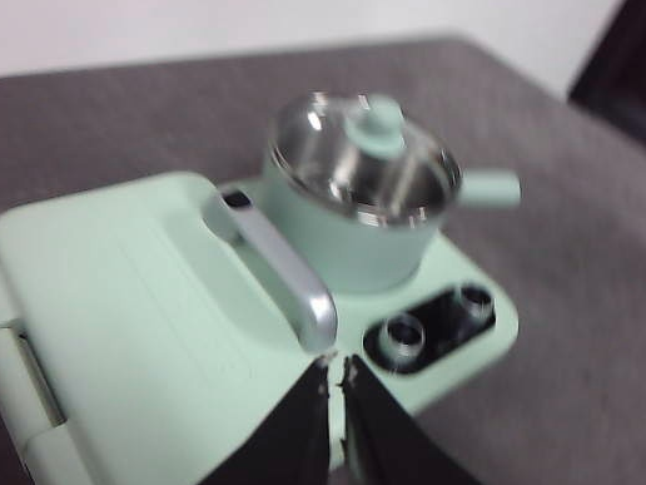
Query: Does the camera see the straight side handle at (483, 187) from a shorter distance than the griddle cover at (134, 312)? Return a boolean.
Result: False
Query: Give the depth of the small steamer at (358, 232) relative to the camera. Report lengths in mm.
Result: 401 millimeters
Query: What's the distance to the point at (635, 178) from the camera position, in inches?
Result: 32.8 inches
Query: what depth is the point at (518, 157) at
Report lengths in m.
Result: 0.798 meters
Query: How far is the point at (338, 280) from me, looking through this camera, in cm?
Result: 43.9 centimeters
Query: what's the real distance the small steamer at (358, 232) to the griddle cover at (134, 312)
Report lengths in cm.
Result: 15.8 centimeters
